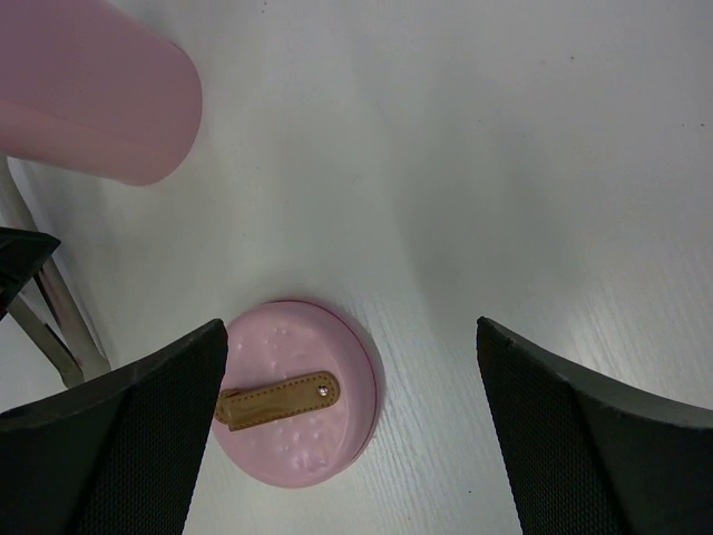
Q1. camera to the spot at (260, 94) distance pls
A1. About 28 cm from the camera.

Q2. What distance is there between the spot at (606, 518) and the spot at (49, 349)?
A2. roughly 38 cm

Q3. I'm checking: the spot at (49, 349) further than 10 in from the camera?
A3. yep

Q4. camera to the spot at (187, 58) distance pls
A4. Estimated at 29 cm.

